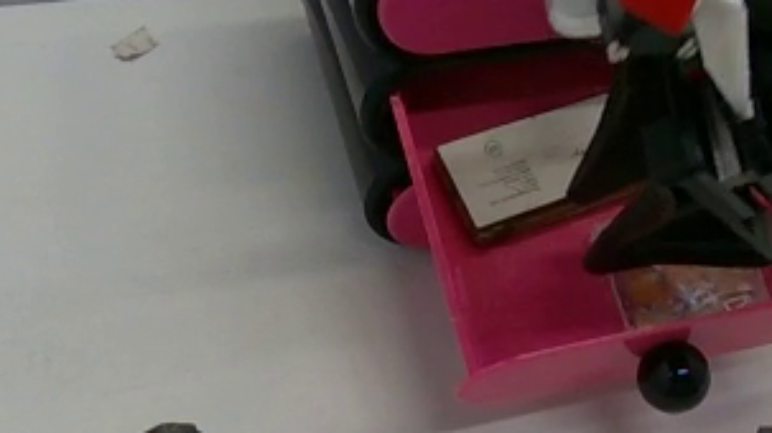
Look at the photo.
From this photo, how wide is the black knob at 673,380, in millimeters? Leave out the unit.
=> 29
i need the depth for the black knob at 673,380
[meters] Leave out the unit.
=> 0.410
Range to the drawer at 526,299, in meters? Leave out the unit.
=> 0.445
